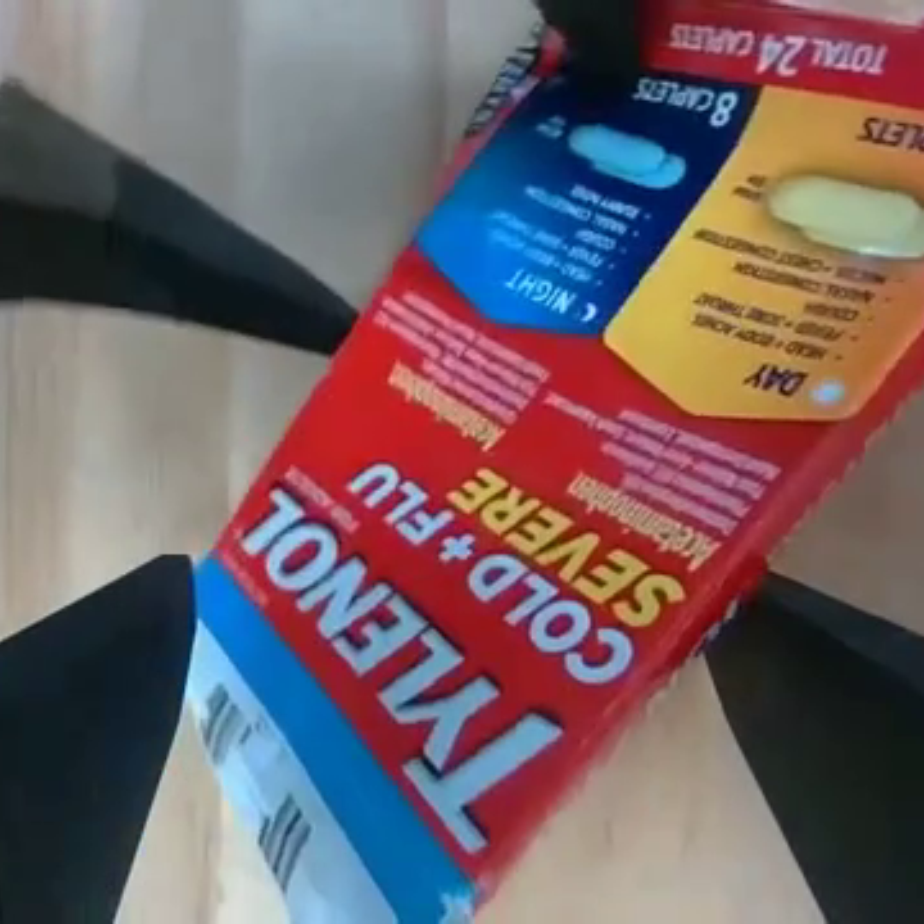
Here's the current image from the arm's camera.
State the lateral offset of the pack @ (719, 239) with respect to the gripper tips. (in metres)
right 0.028 metres
